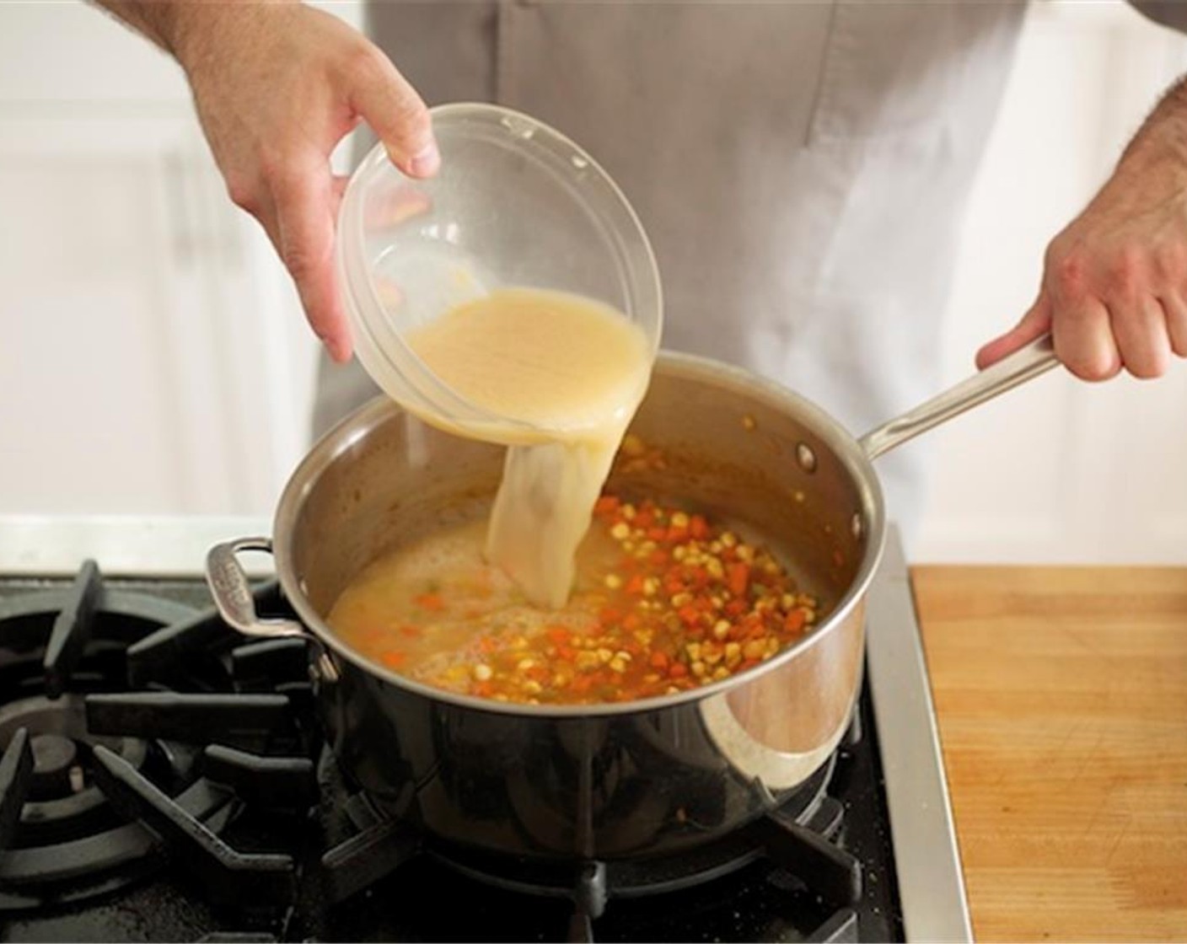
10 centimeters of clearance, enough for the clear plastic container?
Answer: no
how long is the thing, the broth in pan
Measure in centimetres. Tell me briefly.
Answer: It's about 22.3 centimeters long.
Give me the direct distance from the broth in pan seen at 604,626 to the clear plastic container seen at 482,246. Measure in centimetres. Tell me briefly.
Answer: They're about 18.8 centimeters apart.
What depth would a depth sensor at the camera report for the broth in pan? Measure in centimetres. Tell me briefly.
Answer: 118.7 centimeters.
